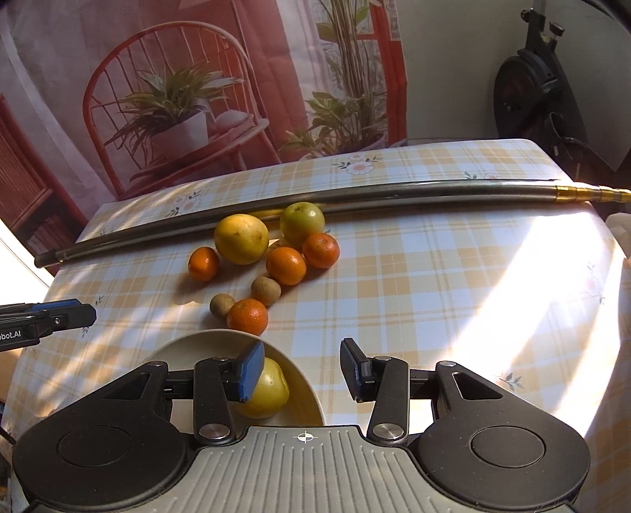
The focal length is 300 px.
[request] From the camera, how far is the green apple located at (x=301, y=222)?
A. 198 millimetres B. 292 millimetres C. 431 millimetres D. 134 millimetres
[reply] B. 292 millimetres
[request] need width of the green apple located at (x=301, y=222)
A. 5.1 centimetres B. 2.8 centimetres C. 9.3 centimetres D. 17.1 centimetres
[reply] A. 5.1 centimetres
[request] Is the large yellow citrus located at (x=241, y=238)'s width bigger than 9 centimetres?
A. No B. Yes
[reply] A. No
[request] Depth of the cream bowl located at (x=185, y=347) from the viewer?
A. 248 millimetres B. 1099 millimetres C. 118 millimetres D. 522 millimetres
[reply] A. 248 millimetres
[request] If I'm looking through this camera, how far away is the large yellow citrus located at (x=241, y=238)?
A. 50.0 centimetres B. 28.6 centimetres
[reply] B. 28.6 centimetres
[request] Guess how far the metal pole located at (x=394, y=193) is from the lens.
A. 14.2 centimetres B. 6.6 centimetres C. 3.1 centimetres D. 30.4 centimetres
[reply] D. 30.4 centimetres
